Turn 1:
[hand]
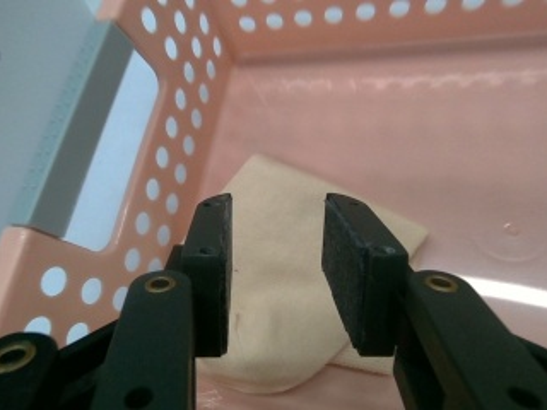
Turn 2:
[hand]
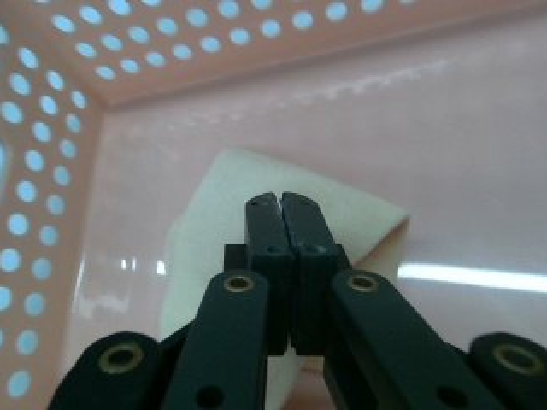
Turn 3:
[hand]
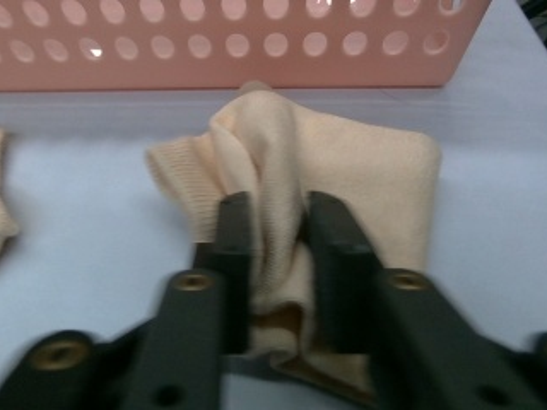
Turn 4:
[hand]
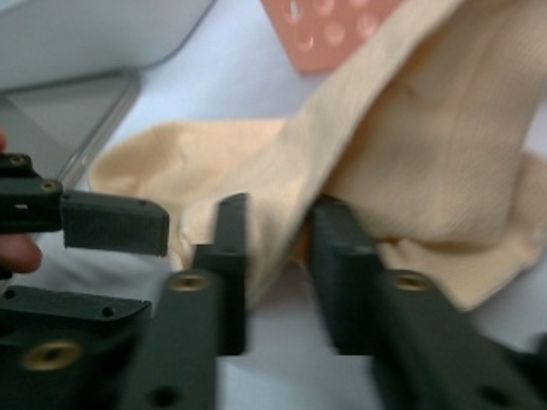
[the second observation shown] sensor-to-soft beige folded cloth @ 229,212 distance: 0.15 metres
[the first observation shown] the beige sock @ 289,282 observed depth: 0.16 metres
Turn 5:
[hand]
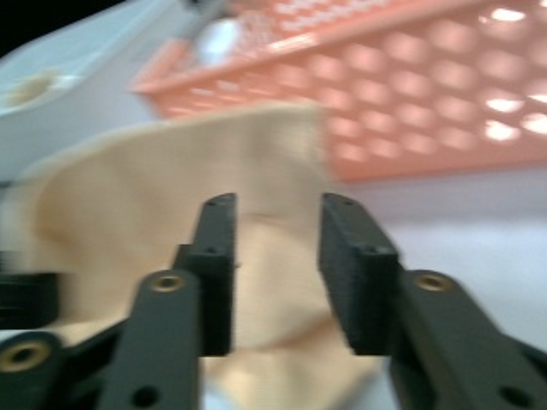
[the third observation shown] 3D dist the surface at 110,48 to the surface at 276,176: 0.10 metres
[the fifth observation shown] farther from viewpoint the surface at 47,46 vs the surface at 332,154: the surface at 47,46
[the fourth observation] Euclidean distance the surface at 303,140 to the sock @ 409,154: 0.03 metres
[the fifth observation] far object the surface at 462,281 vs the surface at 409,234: the surface at 409,234
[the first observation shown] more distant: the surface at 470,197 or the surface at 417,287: the surface at 470,197
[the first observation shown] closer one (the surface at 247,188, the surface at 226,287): the surface at 226,287
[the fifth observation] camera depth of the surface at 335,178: 0.20 metres
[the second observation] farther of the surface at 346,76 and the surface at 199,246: the surface at 346,76
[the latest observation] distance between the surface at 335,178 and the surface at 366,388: 0.11 metres
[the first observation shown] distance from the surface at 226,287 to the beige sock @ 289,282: 0.08 metres
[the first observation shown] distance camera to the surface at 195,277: 0.07 metres
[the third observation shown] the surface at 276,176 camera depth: 0.10 metres
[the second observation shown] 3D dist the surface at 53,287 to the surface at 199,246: 0.07 metres
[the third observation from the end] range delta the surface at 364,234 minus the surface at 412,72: -0.08 metres
